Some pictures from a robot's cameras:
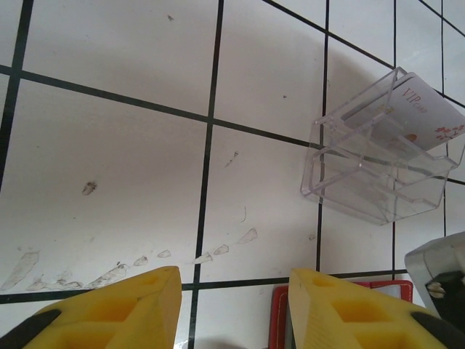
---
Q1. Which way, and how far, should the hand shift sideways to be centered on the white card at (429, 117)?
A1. right by 140 millimeters

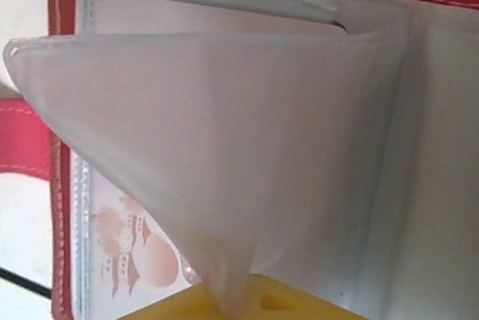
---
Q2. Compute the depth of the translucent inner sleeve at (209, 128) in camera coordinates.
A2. ~87 millimeters

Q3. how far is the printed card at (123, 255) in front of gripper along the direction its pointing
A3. ~28 millimeters

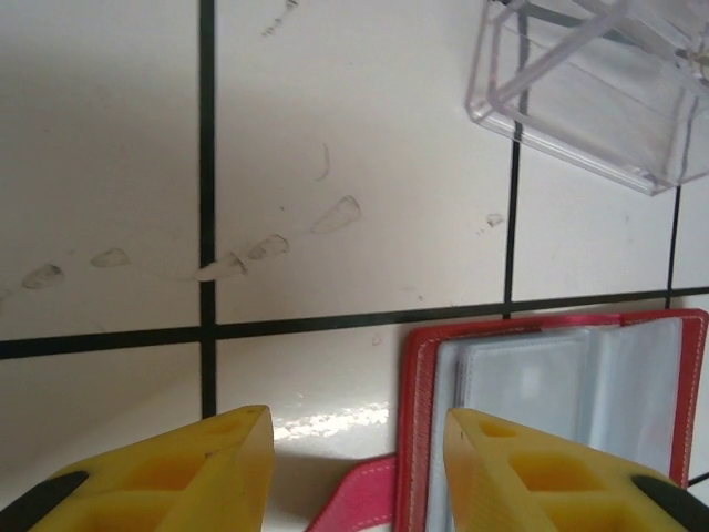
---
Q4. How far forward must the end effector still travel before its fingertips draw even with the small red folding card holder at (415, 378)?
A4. ~35 millimeters

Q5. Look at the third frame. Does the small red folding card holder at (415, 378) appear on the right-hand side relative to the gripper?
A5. yep

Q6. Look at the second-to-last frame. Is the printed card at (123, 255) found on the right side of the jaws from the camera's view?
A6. nope

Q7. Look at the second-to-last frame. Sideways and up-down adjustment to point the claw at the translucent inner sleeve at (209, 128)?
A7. left by 4 millimeters and up by 30 millimeters

